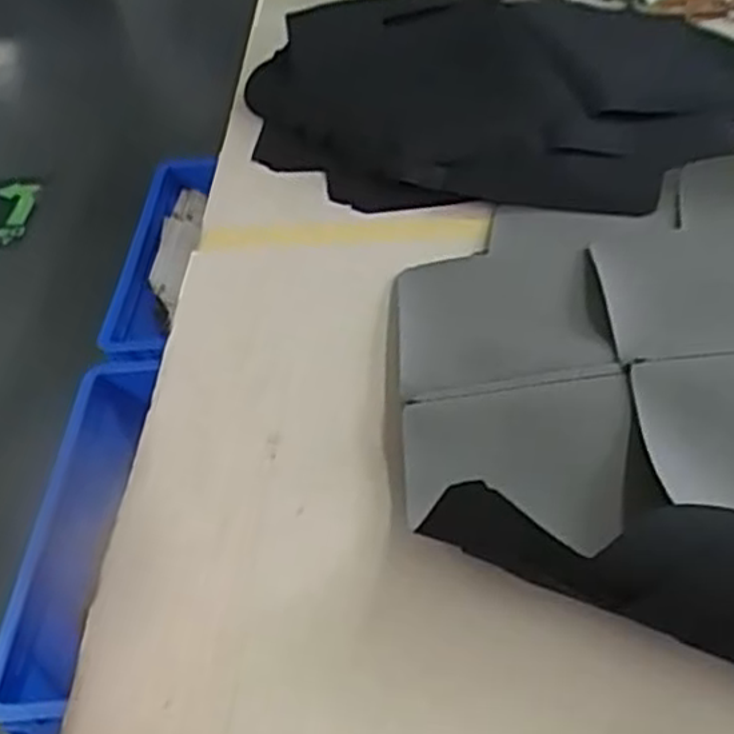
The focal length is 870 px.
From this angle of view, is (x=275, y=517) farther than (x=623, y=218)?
No

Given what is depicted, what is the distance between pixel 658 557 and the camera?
254 millimetres

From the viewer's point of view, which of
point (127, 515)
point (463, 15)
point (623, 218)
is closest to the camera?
point (127, 515)

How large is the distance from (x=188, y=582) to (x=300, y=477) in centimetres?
5.9

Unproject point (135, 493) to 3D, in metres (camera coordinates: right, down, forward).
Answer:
(-0.090, 0.049, 0.335)

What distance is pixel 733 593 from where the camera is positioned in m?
0.25

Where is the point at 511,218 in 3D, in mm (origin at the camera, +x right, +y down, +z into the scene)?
(74, -76, 446)

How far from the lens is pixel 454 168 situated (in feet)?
1.53

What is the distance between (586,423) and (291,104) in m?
0.29

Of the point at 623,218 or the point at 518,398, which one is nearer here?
the point at 518,398

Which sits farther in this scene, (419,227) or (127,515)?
(419,227)

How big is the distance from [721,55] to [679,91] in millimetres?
58

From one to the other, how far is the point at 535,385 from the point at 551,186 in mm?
159

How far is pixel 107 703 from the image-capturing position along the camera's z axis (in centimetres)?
27.2

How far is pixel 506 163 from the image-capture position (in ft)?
1.53

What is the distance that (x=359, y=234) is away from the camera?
0.45 m

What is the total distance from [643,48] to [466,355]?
0.31m

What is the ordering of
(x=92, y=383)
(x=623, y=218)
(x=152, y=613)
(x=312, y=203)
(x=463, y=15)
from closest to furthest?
(x=152, y=613) → (x=623, y=218) → (x=312, y=203) → (x=463, y=15) → (x=92, y=383)

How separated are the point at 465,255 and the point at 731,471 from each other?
0.17 metres

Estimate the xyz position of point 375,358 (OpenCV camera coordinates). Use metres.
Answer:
(0.004, -0.004, 0.374)

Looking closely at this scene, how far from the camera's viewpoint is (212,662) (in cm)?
28.2

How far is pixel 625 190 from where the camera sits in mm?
462

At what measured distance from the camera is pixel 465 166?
0.47 metres
